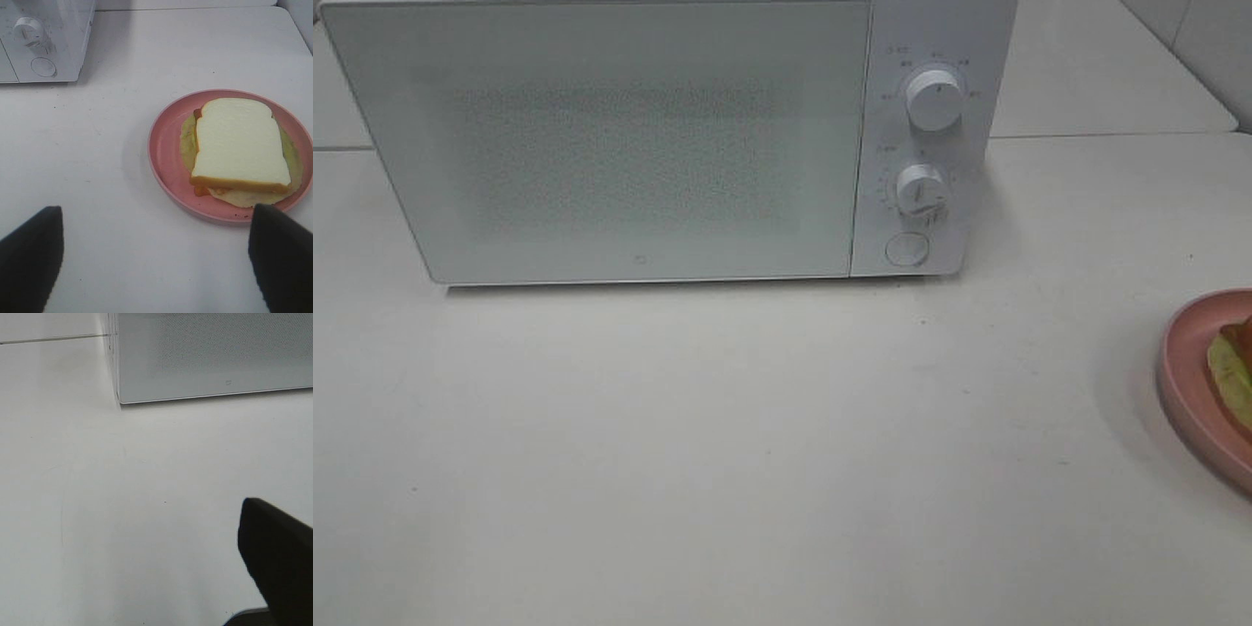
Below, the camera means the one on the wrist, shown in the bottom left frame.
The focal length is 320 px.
Prompt: Report the horizontal and vertical correction that brings the gripper in line with the microwave at (219, 354). (Unit: meters) Number only. Count right and down as positive.
Response: (0.163, -0.040)

Prompt: Going 0.16 metres along the direction the fingers point: short of the microwave at (219, 354) still?
Response: yes

